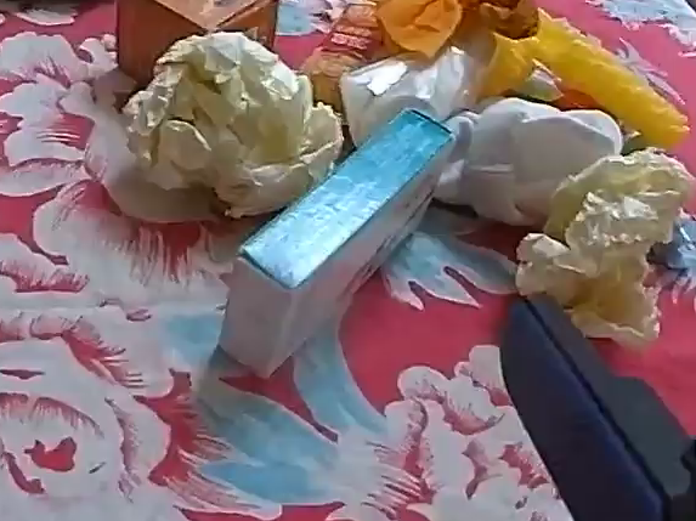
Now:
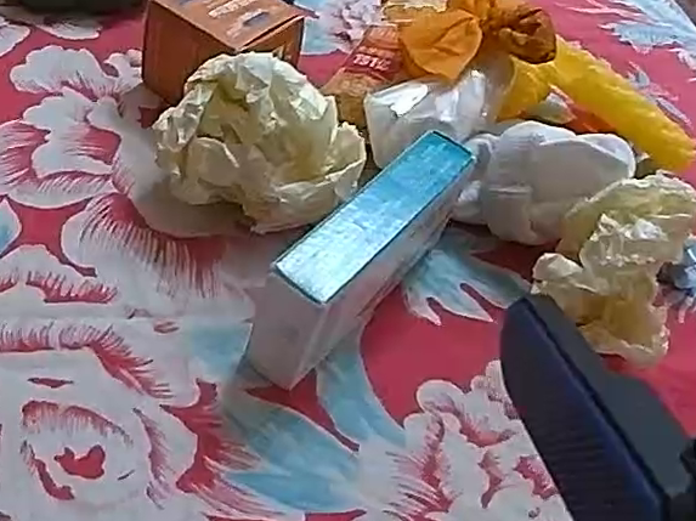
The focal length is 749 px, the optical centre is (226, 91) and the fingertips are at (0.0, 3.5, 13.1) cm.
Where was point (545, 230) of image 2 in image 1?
[531, 210]
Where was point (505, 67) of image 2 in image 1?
[487, 43]
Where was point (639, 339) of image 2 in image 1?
[629, 321]
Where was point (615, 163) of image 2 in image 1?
[602, 140]
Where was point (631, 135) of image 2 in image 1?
[619, 111]
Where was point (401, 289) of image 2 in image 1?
[381, 274]
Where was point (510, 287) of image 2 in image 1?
[496, 270]
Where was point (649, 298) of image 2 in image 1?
[639, 279]
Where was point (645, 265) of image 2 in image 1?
[634, 245]
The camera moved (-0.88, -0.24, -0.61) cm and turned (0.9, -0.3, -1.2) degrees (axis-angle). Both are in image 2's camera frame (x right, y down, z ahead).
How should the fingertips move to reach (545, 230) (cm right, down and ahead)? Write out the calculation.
Same point in image 1: (531, 210)
Lens distortion: too large to triangulate
Depth by eye ~ 26.0 cm
Right of the camera ~ 12.0 cm
Down from the camera ~ 5.2 cm
From the fingertips = (right, down, depth) - fingertips = (12.0, 5.2, 26.0) - (0.0, 3.5, 13.1) = (12.0, 1.7, 12.9) cm
If I closed now, would that point be between the fingertips? no
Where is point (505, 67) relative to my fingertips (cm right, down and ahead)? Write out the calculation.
Same point in image 1: (487, 43)
Lens distortion: too large to triangulate
Depth by eye ~ 29.3 cm
Right of the camera ~ 11.5 cm
Down from the camera ~ -1.0 cm
From the fingertips = (right, down, depth) - fingertips = (11.5, -1.0, 29.3) - (0.0, 3.5, 13.1) = (11.5, -4.5, 16.2) cm
If I closed now, would that point be between the fingertips? no
